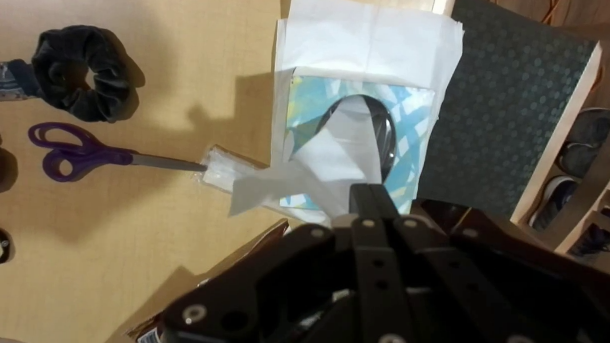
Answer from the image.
<question>From where this photo was taken, how far away is the surface at (587, 192)? Spell it out.</question>
<answer>seven hundred ten millimetres</answer>
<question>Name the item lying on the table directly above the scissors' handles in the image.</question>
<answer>a black scrunchie</answer>
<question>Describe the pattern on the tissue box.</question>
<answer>It has a patchy pattern of blue, white and pale green brushstroke-like marks.</answer>
<question>depth from camera for the surface at (116, 61)
Spell it out.</question>
<answer>three hundred eighty-three millimetres</answer>
<question>Depth comparison between the dark textured seat at (502, 104) and the point at (230, 170): which is farther?</question>
<answer>the dark textured seat</answer>
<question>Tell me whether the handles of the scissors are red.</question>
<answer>No, the handles of the scissors are purple.</answer>
<question>What's the camera depth reading for the surface at (37, 204)? Spell it out.</question>
<answer>four hundred forty-eight millimetres</answer>
